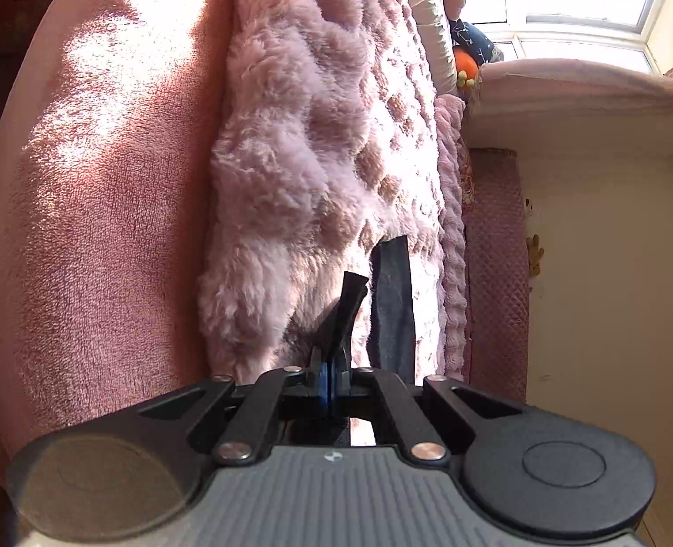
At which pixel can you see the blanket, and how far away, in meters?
(313, 157), 0.166 meters

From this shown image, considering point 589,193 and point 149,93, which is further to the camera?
point 589,193

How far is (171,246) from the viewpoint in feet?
0.41

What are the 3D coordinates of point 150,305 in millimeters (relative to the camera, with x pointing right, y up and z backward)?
(-75, -12, -118)

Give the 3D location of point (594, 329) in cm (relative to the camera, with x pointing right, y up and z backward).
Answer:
(190.7, -40.4, -187.9)

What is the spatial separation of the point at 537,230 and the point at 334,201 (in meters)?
2.40

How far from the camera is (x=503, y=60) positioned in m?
1.22

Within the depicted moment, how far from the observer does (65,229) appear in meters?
0.09

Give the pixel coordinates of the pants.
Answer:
[346,308]

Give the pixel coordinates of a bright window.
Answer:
[587,8]

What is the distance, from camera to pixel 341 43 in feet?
0.65

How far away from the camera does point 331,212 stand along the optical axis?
0.614ft

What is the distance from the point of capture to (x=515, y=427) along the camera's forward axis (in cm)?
6.3

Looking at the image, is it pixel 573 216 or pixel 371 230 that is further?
pixel 573 216

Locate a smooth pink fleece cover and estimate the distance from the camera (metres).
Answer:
(101, 202), 0.102 metres

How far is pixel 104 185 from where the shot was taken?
0.10 metres

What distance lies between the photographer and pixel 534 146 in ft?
6.12

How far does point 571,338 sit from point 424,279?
2214 mm

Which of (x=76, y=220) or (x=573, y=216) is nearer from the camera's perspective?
(x=76, y=220)

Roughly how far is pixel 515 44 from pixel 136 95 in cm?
229.9

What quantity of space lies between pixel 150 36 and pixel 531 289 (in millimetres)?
2502
